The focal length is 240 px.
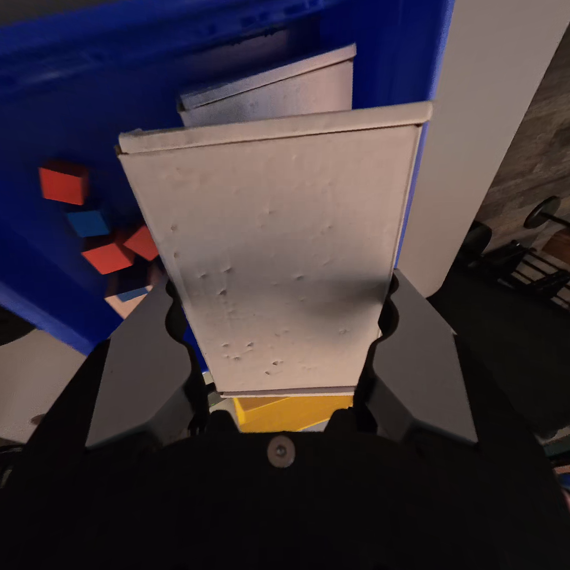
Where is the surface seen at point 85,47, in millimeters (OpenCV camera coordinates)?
(-72, -86, 87)

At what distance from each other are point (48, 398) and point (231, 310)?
0.376m

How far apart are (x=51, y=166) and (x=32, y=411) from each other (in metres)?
0.358

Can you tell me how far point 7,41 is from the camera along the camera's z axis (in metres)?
0.071

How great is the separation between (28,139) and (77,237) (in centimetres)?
7.3

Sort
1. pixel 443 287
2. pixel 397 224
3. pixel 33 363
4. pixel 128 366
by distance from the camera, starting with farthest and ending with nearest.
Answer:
pixel 443 287 → pixel 33 363 → pixel 397 224 → pixel 128 366

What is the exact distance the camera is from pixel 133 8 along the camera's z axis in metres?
0.075

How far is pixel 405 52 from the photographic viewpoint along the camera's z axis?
0.122m

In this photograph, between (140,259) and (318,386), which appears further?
(140,259)

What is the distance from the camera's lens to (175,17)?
82 millimetres

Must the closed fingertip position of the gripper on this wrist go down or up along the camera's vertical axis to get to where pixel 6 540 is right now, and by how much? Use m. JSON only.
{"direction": "down", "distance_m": 0.058}

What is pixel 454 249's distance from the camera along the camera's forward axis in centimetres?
40.9

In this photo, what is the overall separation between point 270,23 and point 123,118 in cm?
11.2

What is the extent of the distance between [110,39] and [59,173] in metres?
0.110

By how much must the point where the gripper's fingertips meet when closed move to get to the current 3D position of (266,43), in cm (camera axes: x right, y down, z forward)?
(-1.1, -15.2, 1.0)

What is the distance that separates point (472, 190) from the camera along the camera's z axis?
0.328m

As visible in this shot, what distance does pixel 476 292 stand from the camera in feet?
1.808

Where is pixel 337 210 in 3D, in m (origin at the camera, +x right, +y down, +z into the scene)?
(0.021, -0.029, 0.095)

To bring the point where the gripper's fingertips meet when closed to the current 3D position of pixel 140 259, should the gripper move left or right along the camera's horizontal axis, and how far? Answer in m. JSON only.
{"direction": "left", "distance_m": 0.138}

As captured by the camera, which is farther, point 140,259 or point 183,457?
point 140,259

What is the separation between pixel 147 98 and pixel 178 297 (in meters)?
0.144

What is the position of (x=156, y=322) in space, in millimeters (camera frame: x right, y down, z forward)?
(-48, 14, 90)

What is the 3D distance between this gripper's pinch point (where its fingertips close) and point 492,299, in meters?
0.597

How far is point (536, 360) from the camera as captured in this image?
53.5cm

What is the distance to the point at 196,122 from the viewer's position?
5.58 inches

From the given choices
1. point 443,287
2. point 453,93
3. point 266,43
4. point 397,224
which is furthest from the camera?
point 443,287
